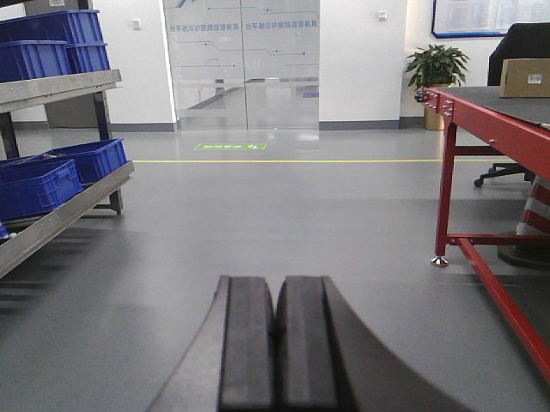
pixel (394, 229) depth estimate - 92.5 in
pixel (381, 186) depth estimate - 119.7 in
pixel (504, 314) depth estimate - 55.2 in
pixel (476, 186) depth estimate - 116.8 in
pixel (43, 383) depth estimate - 53.4 in
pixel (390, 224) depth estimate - 95.0 in
